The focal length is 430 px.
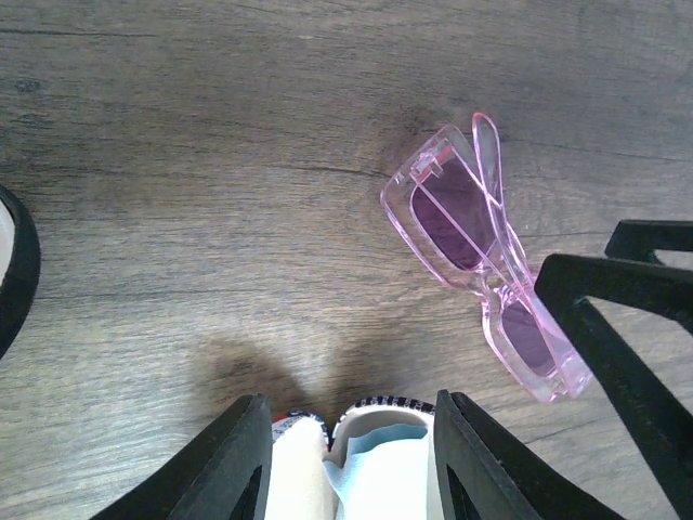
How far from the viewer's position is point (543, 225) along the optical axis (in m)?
0.20

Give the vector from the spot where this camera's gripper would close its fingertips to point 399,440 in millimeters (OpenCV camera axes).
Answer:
(17, 31, 63)

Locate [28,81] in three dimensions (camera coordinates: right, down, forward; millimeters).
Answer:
(-91, -51, 118)

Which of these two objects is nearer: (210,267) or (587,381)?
(210,267)

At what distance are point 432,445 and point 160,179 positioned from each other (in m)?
0.14

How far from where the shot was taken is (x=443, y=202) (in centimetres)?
17.7

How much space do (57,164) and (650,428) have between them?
7.00 inches

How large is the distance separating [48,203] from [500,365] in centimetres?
19.6

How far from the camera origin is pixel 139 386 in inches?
5.70

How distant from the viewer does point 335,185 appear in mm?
158

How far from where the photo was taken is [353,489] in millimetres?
153

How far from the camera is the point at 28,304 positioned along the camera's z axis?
0.09m

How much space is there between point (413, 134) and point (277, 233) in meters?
0.07

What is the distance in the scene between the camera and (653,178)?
226 mm

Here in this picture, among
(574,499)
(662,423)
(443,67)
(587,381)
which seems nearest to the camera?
(574,499)

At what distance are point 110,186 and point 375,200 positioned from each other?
0.299 ft

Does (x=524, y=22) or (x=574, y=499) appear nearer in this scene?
(x=574, y=499)

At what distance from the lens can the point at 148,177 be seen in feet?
0.44

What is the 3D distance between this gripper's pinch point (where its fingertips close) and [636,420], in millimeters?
75

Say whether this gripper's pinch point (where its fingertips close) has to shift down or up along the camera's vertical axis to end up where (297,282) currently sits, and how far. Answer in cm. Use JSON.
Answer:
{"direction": "up", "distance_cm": 2.8}

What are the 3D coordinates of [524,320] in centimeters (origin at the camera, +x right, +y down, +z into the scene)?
(8.5, 2.7, 20.6)

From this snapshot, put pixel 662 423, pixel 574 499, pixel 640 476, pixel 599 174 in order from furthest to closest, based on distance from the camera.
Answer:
pixel 640 476
pixel 599 174
pixel 662 423
pixel 574 499

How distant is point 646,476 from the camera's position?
0.914 feet

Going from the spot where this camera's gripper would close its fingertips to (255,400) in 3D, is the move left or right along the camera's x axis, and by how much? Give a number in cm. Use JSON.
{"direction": "left", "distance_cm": 2.0}

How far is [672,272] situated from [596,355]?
0.100 ft

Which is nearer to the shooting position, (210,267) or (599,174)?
(210,267)

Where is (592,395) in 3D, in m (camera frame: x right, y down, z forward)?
(0.139, 0.076, 0.241)
